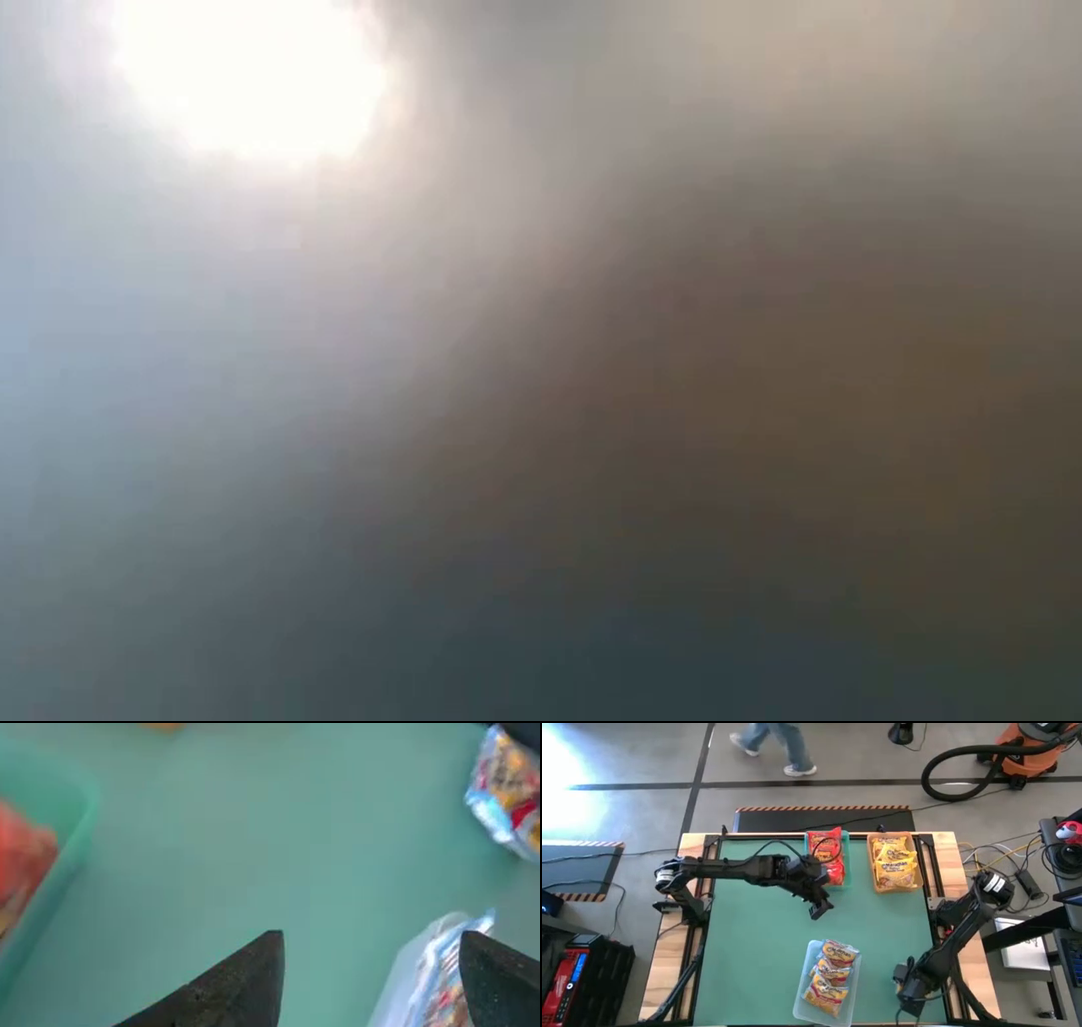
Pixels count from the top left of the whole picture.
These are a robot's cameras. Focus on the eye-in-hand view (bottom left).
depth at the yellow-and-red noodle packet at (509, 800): 0.459 m
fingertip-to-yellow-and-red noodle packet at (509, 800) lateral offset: 0.177 m right
